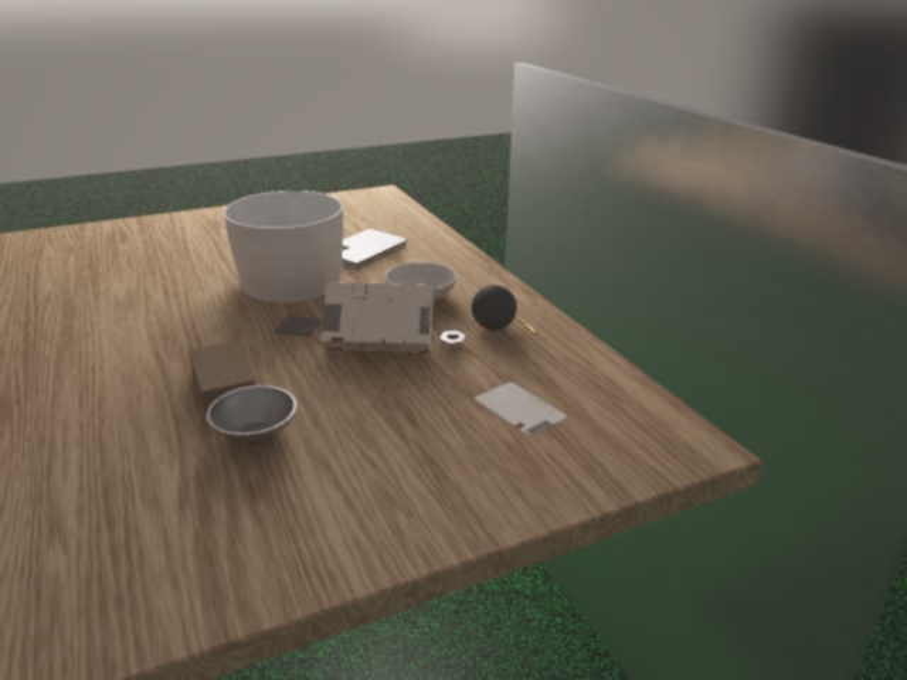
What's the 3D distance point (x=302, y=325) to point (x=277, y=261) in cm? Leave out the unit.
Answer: 9.4
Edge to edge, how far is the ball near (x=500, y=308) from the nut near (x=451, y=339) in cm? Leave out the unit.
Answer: 3.2
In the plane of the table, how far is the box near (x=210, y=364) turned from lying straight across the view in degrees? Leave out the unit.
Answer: 65
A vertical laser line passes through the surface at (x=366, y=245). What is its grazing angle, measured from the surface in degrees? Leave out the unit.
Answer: 90
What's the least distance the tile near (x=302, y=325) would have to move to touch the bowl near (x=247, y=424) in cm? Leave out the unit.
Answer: 16.6
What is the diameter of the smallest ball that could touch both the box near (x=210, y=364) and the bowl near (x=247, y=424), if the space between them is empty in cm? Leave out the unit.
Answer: 1.4
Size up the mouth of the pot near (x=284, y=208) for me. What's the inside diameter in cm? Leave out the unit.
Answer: 15.3
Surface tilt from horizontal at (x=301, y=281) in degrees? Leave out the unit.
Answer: 82
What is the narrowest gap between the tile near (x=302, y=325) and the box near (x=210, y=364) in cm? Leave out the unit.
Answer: 7.6
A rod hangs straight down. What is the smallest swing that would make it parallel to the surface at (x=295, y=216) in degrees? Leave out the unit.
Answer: 4
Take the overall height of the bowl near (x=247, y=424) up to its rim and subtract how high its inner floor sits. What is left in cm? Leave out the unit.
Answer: 2.8
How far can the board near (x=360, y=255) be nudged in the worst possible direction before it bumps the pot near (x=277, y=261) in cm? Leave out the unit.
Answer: 1.5
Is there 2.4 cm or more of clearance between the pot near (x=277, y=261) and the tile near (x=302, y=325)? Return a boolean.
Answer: true
